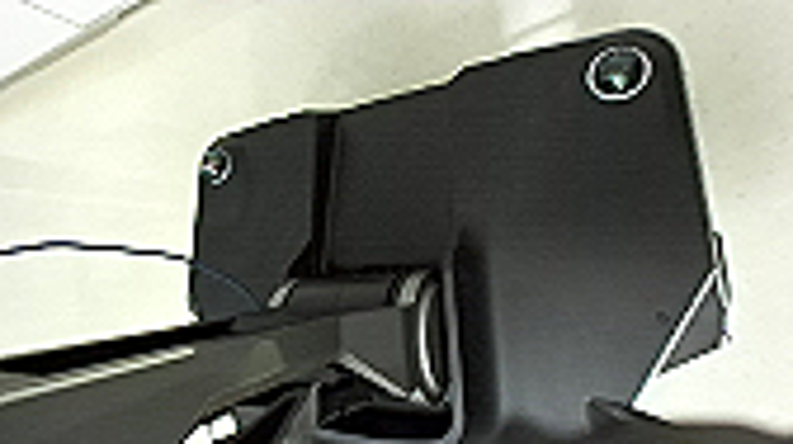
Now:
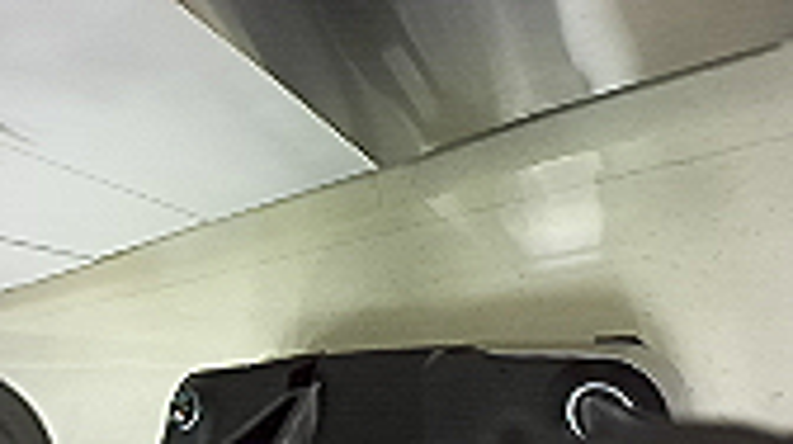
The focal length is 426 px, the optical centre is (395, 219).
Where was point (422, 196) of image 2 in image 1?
out of view
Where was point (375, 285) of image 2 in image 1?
[381, 75]
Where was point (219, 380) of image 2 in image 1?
[246, 138]
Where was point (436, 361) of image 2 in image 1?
[459, 71]
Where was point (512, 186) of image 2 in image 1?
out of view
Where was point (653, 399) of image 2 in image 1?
[664, 52]
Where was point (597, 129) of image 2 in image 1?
out of view
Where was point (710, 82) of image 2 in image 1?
out of view
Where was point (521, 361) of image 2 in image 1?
[542, 51]
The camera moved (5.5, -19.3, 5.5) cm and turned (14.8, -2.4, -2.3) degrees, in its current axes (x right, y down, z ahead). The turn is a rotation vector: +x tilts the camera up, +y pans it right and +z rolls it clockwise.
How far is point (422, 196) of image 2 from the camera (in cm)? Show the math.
Same point in image 1: out of view, so can't triangulate
Depth by eye ≈ 85.2 cm
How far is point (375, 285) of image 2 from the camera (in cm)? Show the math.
Same point in image 1: (381, 75)
Lens distortion: small
Corrected for the turn = (381, 75) rotated by (-14.8, 2.4, 2.3) degrees = (403, 190)
Parallax in y = 190 - 285 = -95 px
Pixels from centre = 190 - 219 = -29 px
Depth = (focal length × move down - pixels from centre × move ahead) / parallax = (426 × (-19.3) - (-29) × 5.5) / (-95) = (-8221.8 - (-159.5)) / (-95) = -8062.3 / (-95) = 84.9 cm
